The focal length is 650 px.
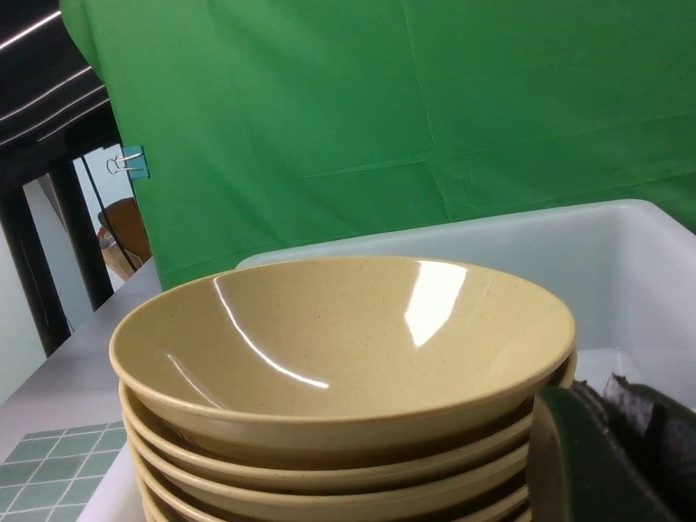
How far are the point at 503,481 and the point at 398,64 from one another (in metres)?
0.45

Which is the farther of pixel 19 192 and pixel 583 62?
pixel 19 192

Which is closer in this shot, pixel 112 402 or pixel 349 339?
pixel 349 339

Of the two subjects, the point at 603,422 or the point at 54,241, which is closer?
the point at 603,422

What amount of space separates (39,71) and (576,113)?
59.0cm

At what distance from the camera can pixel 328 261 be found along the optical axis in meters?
0.42

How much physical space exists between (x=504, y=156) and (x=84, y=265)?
0.86 m

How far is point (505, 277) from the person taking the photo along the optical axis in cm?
35.6

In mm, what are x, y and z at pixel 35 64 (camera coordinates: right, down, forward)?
(-358, -224, 753)

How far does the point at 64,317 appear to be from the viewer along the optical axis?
1071mm

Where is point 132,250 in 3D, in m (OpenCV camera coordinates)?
(-0.453, -0.022, 1.374)

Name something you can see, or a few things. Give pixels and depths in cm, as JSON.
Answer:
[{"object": "bowls", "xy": [341, 349], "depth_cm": 38.7}]

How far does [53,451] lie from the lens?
0.64m

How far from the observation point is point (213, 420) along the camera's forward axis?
0.24m

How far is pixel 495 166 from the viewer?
0.64m

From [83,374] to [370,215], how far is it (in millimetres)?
410

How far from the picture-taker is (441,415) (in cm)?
22.5

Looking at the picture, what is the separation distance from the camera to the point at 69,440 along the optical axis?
65.3cm
